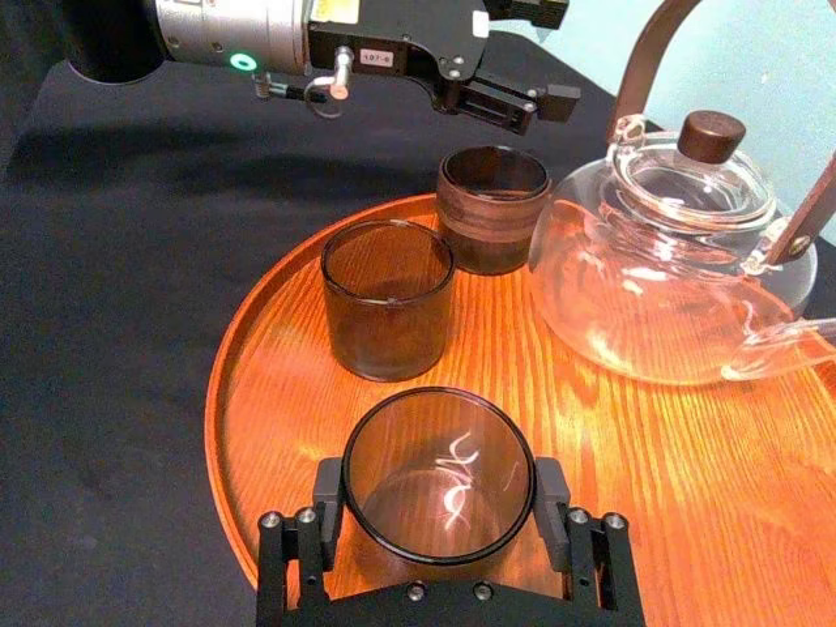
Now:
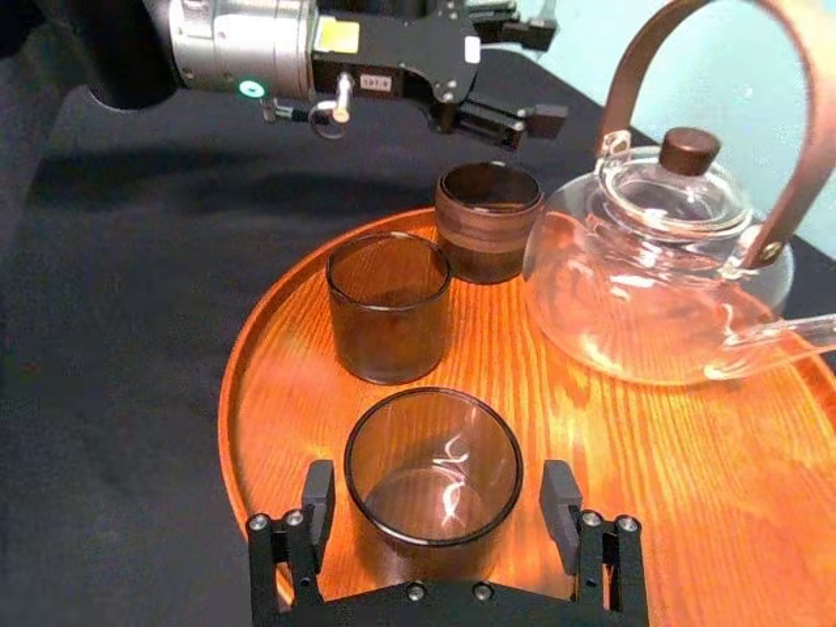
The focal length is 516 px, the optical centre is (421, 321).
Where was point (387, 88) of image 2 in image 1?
[388, 63]
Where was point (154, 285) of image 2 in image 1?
[138, 271]
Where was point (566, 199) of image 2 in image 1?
[576, 186]
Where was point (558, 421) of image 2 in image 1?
[565, 420]
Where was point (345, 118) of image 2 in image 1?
[344, 95]
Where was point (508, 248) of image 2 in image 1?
[513, 238]
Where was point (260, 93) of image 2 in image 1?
[252, 67]
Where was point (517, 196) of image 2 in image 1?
[523, 183]
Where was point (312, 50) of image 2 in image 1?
[309, 20]
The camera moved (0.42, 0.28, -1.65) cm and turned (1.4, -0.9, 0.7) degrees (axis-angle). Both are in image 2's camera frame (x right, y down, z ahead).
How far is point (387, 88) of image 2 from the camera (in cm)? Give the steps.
In image 1: (388, 63)
Lens distortion: small
Corrected for the turn = (388, 63) rotated by (-1.4, 0.9, -0.7) degrees = (393, 79)
Disparity in y = 79 - 88 = -9 px, too small to triangulate
Depth: about 31.1 cm
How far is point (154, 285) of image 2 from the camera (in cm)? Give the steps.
In image 1: (138, 271)
Lens distortion: small
Corrected for the turn = (138, 271) rotated by (-1.4, 0.9, -0.7) degrees = (148, 287)
Disparity in x = 148 - 154 = -6 px, too small to triangulate
Depth: about 35.6 cm
